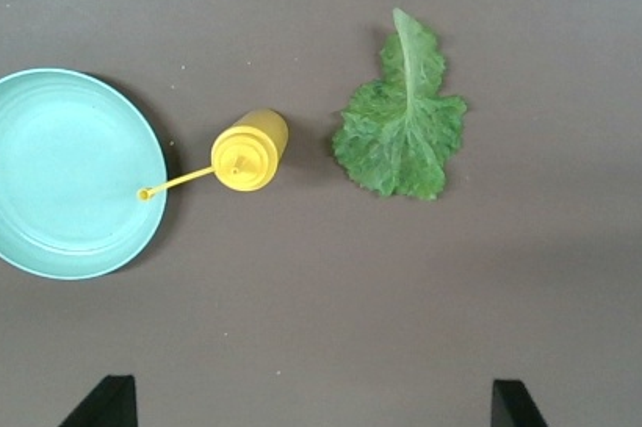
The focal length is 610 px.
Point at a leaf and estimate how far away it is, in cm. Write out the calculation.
Location: (398, 135)
Endpoints: (372, 189), (441, 56)
Apparent size = √((441 − 372)² + (189 − 56)²) = 150 px
True size ≈ 13.7 cm
Distance from the camera = focal length × true size ÷ apparent size = 610 × 13.7 ÷ 150 = 55.7 cm
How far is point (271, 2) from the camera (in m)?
0.544
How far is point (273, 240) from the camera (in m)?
0.590
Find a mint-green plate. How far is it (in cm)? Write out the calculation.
Location: (54, 154)
Endpoints: (57, 69), (57, 277)
Apparent size = 277 − 69 = 208 px
True size ≈ 19.7 cm
Distance from the camera = focal length × true size ÷ apparent size = 610 × 19.7 ÷ 208 = 57.8 cm
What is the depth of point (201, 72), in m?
0.557
